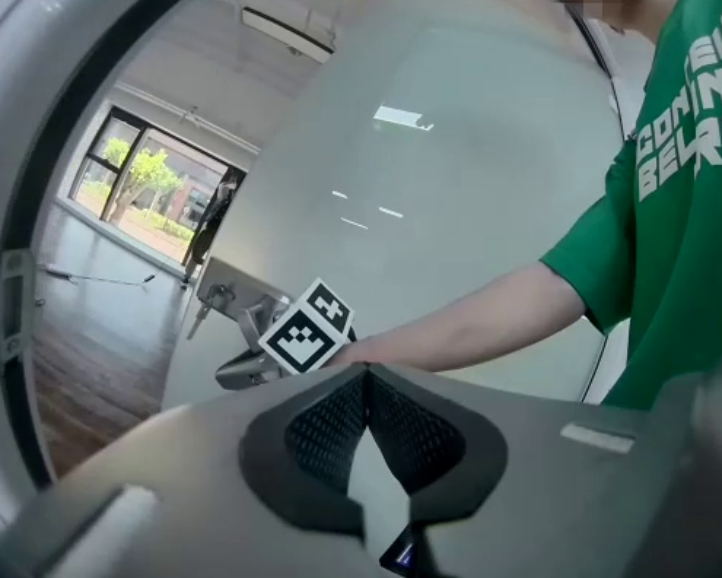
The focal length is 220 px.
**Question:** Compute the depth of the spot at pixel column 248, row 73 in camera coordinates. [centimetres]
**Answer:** 216.9 centimetres

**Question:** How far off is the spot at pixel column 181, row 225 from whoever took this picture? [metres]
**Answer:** 2.756 metres

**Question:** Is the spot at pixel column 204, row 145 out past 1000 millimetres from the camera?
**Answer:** yes

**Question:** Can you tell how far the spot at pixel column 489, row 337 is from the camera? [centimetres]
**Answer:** 20.6 centimetres

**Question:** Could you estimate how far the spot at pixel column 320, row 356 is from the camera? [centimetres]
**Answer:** 24.4 centimetres

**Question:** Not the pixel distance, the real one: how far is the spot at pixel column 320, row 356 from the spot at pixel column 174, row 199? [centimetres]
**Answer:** 394.5 centimetres

